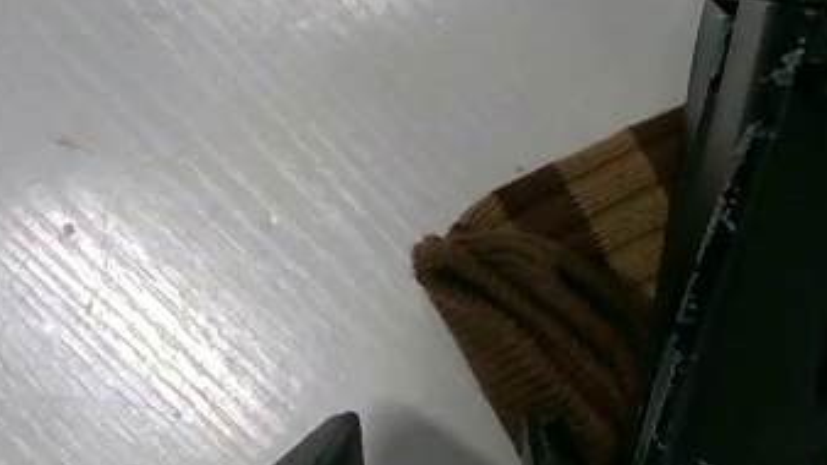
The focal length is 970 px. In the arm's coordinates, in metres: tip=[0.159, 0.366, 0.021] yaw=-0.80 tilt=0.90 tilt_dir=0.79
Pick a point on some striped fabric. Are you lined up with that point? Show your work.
Striped fabric: at (541, 277)
Going straight down, the gripper lands at: (443, 435)
Offset right in the picture ≈ 0.016 m
Offset up in the picture ≈ 0.025 m
Picture right, in the arm's axes = (cos(yaw), sin(yaw)) = (cos(-0.80), sin(-0.80)) = (0.697, -0.717)
Picture up, in the arm's axes = (-sin(yaw), cos(yaw)) = (0.717, 0.697)
Move = offset right * picture right + offset up * picture up = 0.016 * (0.697, -0.717) + 0.025 * (0.717, 0.697) = (0.029, 0.006) m
Goal = tip + move = (0.159, 0.366) + (0.029, 0.006) = (0.188, 0.372) m
Distance to move = sqrt(0.029^2 + 0.006^2) = 0.030 m
Lined up (within 0.02 m)? 0.030 >= 0.02, so no
